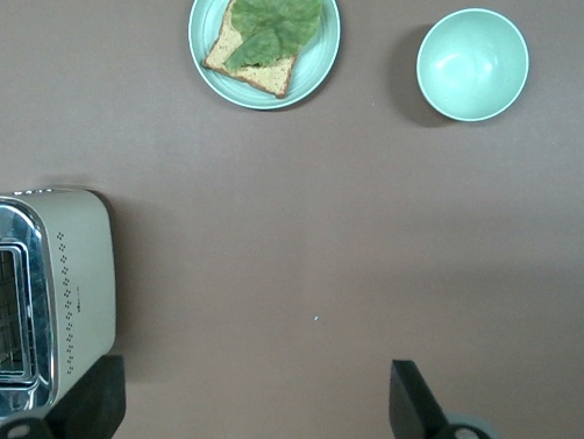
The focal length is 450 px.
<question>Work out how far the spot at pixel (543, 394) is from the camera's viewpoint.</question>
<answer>0.652 meters</answer>
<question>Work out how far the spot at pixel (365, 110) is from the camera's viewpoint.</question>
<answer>0.613 meters</answer>
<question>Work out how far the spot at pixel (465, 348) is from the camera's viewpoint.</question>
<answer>0.648 meters</answer>
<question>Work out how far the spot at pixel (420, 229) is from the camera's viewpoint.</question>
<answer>0.630 meters</answer>
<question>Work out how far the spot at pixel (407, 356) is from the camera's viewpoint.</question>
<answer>0.652 meters</answer>
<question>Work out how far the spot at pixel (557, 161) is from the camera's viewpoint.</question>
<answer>0.613 meters</answer>
